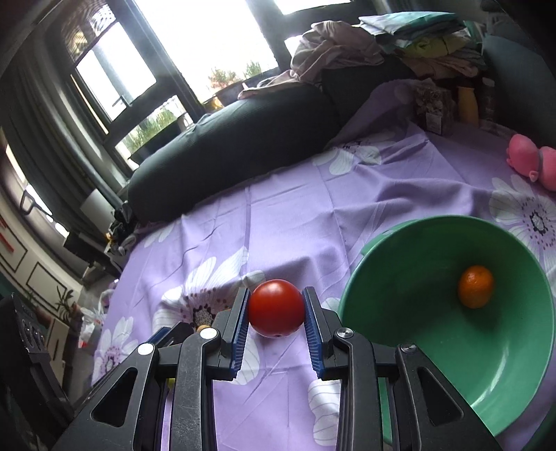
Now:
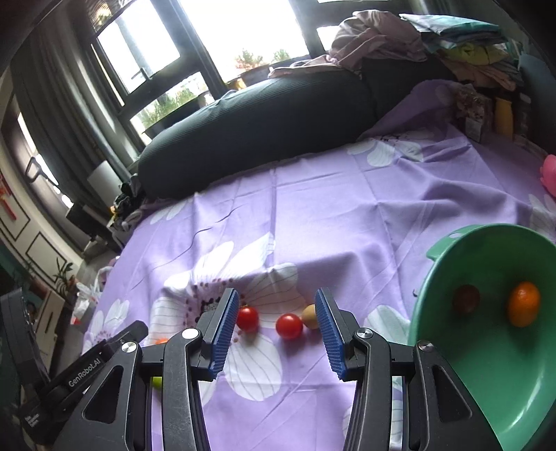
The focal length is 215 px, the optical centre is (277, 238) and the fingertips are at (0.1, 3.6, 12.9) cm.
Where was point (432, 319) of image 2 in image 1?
[379, 306]
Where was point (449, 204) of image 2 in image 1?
[401, 202]
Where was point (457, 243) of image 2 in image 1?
[388, 238]
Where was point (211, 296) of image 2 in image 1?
[200, 304]
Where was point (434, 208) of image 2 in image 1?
[386, 208]
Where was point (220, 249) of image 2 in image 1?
[206, 264]
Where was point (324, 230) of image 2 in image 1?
[289, 239]
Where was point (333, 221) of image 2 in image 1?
[297, 231]
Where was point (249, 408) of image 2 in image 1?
[235, 391]
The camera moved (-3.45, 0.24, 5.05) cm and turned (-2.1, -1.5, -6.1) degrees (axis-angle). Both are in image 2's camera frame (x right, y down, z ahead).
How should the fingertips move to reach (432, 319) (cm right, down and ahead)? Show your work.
Match in image 1: (379, 306)
Lens distortion: too large to triangulate
Depth ~ 12.7 cm
Right of the camera ~ 12.1 cm
Down from the camera ~ 6.3 cm
Offset = (right, down, depth) - fingertips = (12.1, 6.3, 12.7) - (0.1, 3.6, 12.9) = (12.0, 2.7, -0.2) cm
Is that point where the fingertips would close? no
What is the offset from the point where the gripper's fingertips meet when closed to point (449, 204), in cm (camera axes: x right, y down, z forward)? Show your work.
Match in image 1: (401, 202)
Lens distortion: too large to triangulate
Depth ~ 21.4 cm
Right of the camera ~ 22.7 cm
Down from the camera ~ -4.5 cm
Offset = (right, down, depth) - fingertips = (22.7, -4.5, 21.4) - (0.1, 3.6, 12.9) = (22.6, -8.1, 8.5) cm
Is that point where the fingertips would close? no
